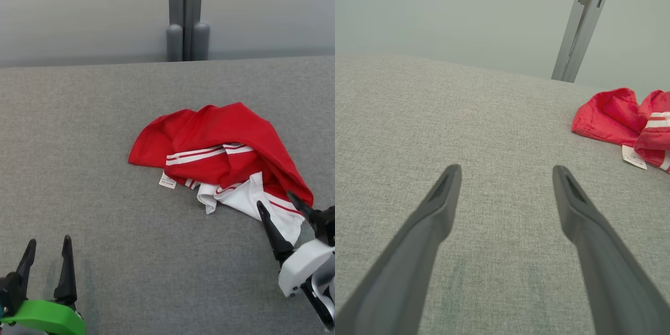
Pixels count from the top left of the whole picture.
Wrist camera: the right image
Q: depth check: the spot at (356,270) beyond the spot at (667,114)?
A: no
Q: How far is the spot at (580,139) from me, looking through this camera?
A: approximately 26.0 cm
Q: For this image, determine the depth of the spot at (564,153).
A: approximately 23.8 cm
